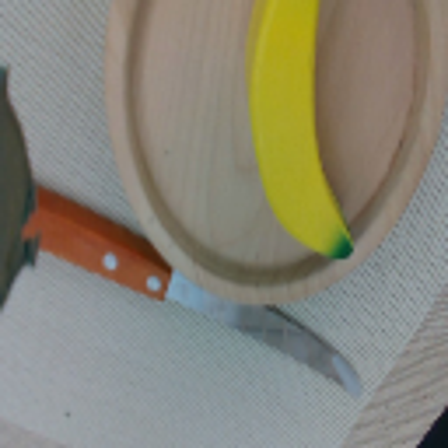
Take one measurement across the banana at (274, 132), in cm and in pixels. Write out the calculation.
Real size ≈ 2.1 cm
Edge pixels: (252, 136), (314, 127)
Apparent size = √((314 − 252)² + (136 − 127)²) = 63 px
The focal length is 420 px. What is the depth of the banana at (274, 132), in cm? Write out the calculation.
Depth = focal length × real size / apparent size = 420 × 2.1 / 63 = 14.0 cm
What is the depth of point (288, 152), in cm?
14.5
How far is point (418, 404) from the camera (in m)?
0.23
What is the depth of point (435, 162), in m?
0.18
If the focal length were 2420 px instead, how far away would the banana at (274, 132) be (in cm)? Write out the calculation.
Depth = focal length × real size / apparent size = 2420 × 2.1 / 63 = 80.7 cm
